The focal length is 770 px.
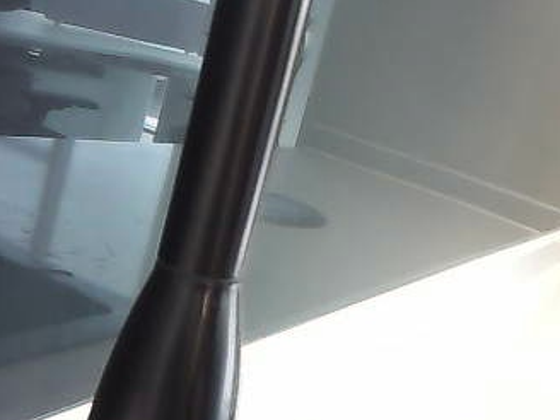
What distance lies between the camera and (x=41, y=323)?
12.11 inches

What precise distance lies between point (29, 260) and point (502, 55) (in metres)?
0.499

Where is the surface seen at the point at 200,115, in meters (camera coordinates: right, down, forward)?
(-0.021, -0.025, 0.211)

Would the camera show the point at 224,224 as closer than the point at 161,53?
Yes

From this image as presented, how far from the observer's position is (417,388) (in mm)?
545

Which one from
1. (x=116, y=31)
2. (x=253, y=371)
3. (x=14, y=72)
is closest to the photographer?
(x=14, y=72)

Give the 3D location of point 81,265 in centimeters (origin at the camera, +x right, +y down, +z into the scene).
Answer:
(-7.6, 2.2, 31.6)

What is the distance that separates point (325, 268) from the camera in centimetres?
50.8

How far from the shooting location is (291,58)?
20.9 cm

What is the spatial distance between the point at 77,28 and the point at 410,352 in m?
0.419

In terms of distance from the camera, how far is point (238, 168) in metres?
0.211

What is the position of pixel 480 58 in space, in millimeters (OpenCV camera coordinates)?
(165, -126, 631)

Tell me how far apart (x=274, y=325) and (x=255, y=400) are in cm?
5.0

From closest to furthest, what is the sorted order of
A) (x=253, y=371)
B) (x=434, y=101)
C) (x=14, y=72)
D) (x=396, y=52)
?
1. (x=14, y=72)
2. (x=253, y=371)
3. (x=396, y=52)
4. (x=434, y=101)

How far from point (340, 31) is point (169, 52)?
0.150 m

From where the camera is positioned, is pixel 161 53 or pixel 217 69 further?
pixel 161 53

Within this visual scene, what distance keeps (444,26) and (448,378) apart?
26.3 cm

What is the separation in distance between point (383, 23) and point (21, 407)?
0.301m

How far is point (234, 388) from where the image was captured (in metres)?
0.230

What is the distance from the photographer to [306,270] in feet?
1.590

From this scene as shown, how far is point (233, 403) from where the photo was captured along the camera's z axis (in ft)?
0.755

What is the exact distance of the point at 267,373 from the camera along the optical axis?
0.436 m
